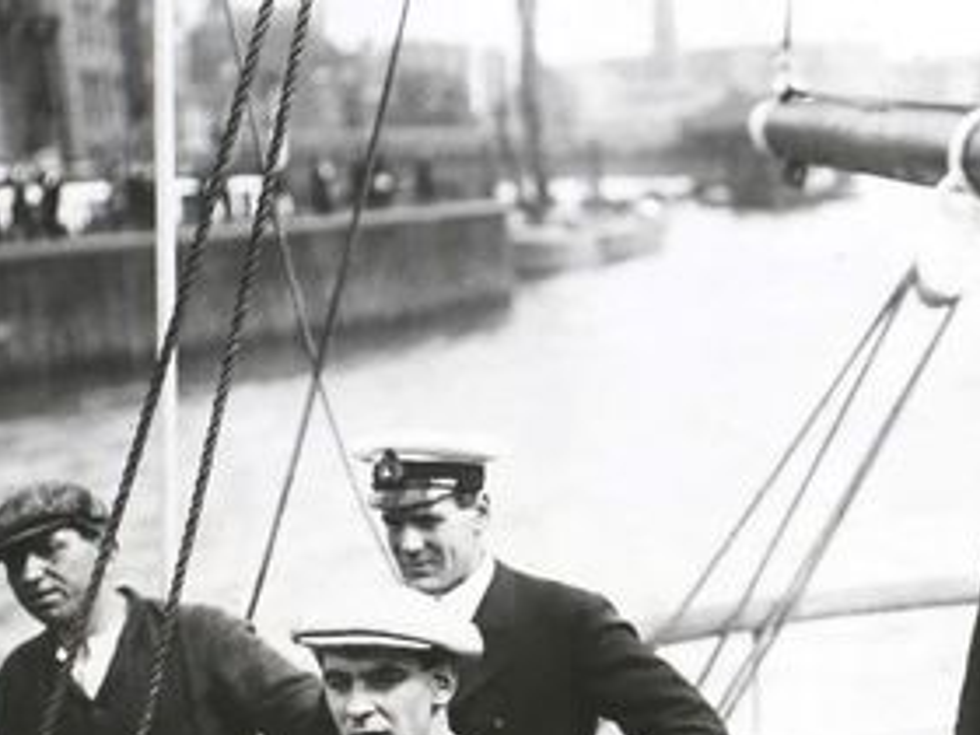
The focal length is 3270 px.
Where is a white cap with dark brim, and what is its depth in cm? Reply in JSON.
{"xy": [386, 624], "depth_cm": 484.2}
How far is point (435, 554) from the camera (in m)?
5.387
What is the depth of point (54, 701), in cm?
521.6
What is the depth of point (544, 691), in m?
5.404
